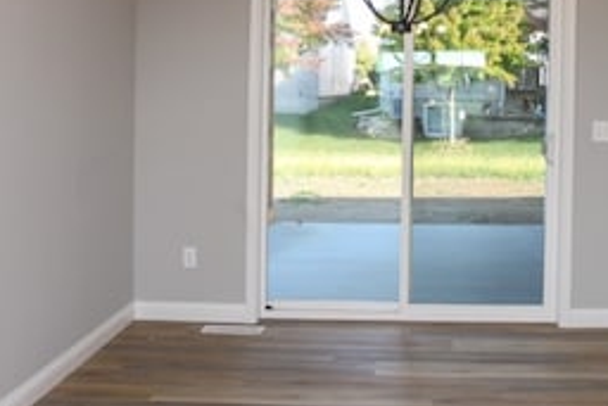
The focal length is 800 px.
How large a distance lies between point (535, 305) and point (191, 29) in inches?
100

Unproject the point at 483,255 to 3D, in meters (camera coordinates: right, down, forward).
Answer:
(1.08, 0.31, 4.76)

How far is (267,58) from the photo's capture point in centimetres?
461

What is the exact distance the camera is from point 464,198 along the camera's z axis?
469 centimetres

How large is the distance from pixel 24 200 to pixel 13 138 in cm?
28

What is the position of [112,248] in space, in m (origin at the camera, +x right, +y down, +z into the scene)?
(-0.99, 0.22, 4.51)

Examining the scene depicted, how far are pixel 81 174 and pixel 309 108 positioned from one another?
136 cm

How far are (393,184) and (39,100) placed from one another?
205 cm

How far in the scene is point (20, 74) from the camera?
3.36 m

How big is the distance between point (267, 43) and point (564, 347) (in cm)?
234

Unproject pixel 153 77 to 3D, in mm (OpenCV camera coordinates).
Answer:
(-843, -729, 4655)

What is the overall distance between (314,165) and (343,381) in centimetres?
141

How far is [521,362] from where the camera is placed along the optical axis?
4.02 m

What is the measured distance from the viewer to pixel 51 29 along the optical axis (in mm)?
3605

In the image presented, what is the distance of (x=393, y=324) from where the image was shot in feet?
15.4

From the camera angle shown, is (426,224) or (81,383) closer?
(81,383)

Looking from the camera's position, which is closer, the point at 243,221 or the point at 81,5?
the point at 81,5

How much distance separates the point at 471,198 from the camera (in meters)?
4.68

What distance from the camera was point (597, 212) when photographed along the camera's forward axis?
4410 millimetres

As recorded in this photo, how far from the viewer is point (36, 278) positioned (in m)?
3.67

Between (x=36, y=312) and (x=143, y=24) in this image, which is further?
(x=143, y=24)
